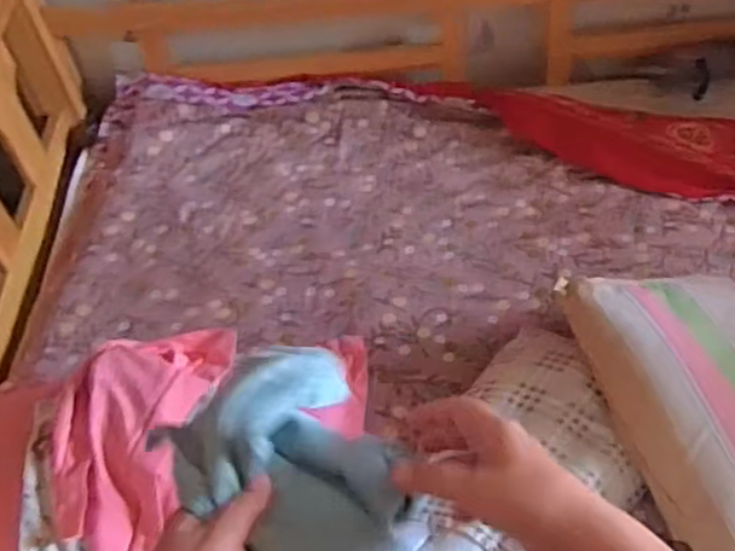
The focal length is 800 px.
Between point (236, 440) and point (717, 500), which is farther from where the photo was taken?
point (717, 500)

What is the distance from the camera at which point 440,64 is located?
1.834m

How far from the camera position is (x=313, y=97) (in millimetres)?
1837

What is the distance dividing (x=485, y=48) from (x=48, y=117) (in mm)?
917

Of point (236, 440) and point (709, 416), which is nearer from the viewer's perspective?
point (236, 440)

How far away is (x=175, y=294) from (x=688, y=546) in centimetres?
100.1

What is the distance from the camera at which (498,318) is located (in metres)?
1.415

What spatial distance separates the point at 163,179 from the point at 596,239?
34.60 inches

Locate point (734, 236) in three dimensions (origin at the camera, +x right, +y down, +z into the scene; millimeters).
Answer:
(708, -78, 1463)

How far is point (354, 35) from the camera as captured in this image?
6.019 ft

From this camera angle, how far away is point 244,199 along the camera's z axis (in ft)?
5.562

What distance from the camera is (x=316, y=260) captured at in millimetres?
1571

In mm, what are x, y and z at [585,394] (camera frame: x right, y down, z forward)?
(331, 180, 1165)

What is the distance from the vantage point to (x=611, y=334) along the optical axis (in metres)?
1.127

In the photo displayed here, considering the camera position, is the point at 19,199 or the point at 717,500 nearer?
the point at 717,500

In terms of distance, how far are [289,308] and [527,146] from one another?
2.014ft

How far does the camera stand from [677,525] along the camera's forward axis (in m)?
1.033

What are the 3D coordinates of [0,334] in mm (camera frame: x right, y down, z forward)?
(-606, 108, 1499)

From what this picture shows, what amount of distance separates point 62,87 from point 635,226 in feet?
3.984

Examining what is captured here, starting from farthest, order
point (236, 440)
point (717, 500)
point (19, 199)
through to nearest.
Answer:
point (19, 199), point (717, 500), point (236, 440)

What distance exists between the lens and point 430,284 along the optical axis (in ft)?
4.953

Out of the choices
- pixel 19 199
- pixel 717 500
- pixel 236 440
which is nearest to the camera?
pixel 236 440

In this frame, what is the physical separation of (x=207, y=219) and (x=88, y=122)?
0.444 m
